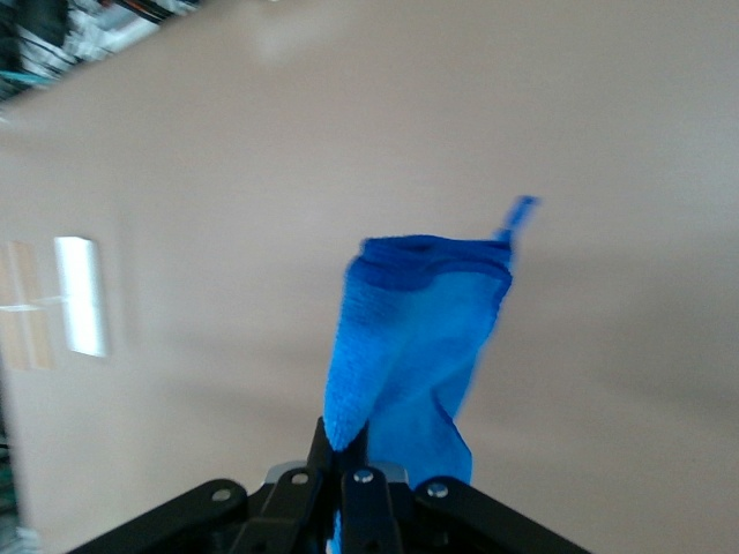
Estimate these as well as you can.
Distance from camera: which is greater, the spot at pixel <124, 80> or the spot at pixel <628, 35>? -> spot at pixel <124, 80>
How far does the camera sit from the spot at pixel <29, 281> (inches)? -> 41.0
The spot at pixel <589, 331> — depth (inches)? -> 15.4
